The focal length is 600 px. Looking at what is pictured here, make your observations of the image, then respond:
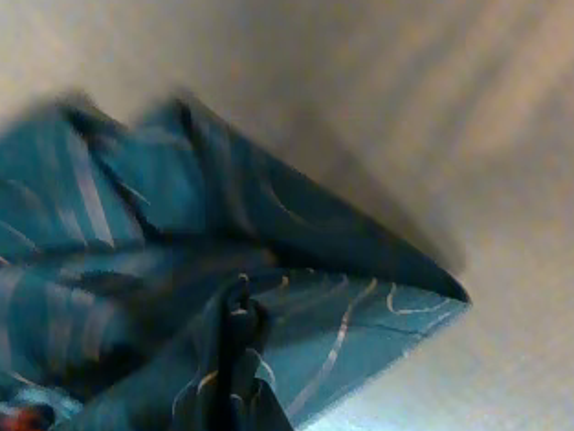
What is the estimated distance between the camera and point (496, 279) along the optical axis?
0.714 feet

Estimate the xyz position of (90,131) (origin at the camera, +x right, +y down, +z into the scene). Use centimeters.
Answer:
(-8.2, -3.5, 24.0)

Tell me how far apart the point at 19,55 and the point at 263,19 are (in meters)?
0.111

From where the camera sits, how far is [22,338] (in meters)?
0.228

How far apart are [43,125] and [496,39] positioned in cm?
18.2

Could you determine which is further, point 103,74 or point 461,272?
point 103,74

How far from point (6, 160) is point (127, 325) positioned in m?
0.091

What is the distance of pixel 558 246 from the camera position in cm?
21.6

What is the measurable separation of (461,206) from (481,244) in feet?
0.050

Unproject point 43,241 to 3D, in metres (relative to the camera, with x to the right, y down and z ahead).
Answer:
(-0.100, 0.011, 0.235)

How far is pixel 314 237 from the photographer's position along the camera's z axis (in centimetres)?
21.8

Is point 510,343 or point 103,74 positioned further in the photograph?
point 103,74

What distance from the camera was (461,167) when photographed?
223 millimetres

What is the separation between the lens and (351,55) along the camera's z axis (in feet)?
0.761

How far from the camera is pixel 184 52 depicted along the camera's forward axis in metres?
0.242

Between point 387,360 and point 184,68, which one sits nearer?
point 387,360

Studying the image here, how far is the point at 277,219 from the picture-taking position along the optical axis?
0.220 meters

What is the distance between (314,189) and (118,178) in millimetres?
78

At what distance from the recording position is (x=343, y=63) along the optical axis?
232 mm

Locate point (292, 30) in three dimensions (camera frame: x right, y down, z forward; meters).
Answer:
(0.002, -0.073, 0.236)

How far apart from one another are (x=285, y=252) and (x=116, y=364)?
0.258 feet
